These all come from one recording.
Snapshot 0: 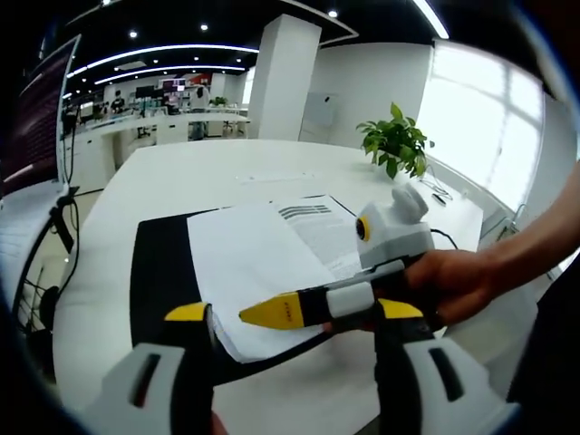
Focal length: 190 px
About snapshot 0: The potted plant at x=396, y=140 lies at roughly 0.8 m from the camera.
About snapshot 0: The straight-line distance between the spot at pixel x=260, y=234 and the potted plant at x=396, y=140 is 0.8 m.
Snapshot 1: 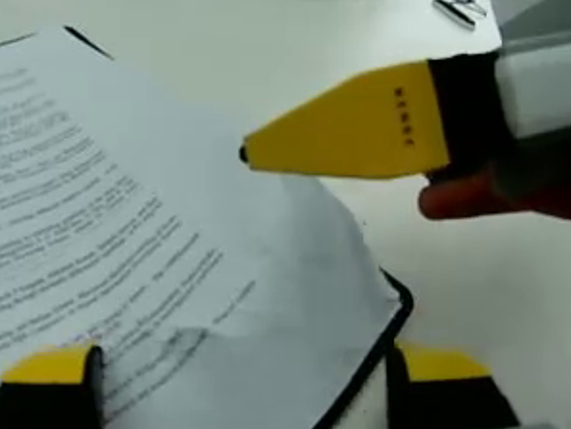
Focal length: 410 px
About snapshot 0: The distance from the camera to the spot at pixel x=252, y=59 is 5.1 m.
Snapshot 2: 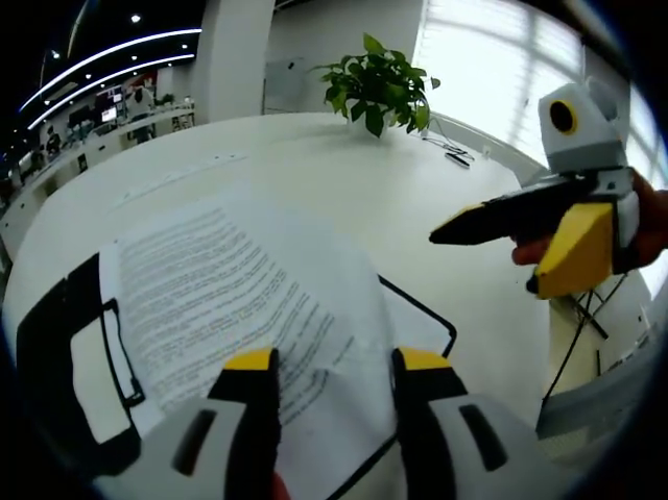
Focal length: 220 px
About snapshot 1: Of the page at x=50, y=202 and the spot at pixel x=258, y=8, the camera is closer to the page at x=50, y=202.
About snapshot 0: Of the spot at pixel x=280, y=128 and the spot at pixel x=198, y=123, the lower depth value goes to the spot at pixel x=280, y=128.
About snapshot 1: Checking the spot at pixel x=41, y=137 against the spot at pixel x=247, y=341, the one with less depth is the spot at pixel x=247, y=341.
